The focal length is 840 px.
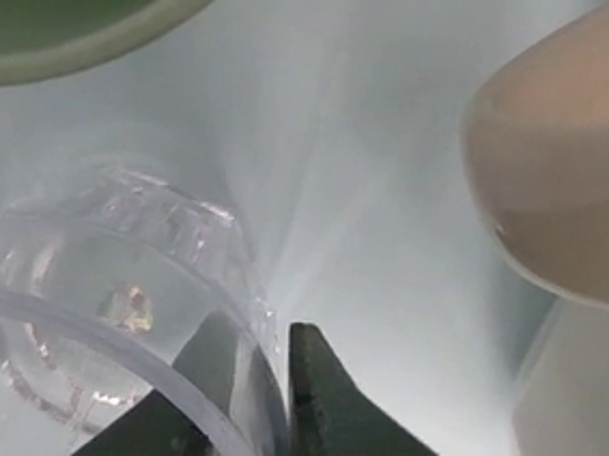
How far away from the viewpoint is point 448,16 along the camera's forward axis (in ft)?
0.585

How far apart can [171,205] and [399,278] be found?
56 mm

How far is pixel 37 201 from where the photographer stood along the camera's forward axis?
190 mm

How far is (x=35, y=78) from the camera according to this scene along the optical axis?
7.8cm

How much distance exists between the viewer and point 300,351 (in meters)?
0.125

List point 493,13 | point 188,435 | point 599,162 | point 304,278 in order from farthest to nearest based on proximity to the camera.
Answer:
point 304,278, point 493,13, point 188,435, point 599,162

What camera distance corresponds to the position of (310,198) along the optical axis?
0.192 m

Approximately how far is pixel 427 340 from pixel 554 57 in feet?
0.352

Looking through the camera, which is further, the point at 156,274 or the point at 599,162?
the point at 156,274

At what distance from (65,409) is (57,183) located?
0.051m

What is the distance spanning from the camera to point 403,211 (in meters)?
0.193

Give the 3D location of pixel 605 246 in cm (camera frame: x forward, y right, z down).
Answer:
(7.2, 2.6, 0.2)

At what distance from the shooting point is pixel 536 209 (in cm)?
7.6

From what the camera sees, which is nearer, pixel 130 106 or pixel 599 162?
pixel 599 162

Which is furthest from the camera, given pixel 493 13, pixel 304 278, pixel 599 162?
pixel 304 278

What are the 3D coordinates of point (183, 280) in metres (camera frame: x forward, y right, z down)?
(0.181, -0.026, 0.011)

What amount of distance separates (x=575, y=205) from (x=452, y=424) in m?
0.151

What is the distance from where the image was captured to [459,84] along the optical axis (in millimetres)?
183

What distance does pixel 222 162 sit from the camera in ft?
0.617

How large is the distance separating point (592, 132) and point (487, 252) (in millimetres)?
127

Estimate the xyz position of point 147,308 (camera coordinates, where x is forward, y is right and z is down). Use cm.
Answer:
(17.9, -3.4, 1.7)

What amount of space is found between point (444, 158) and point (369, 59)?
2.8cm

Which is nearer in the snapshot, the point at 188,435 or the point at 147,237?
the point at 188,435
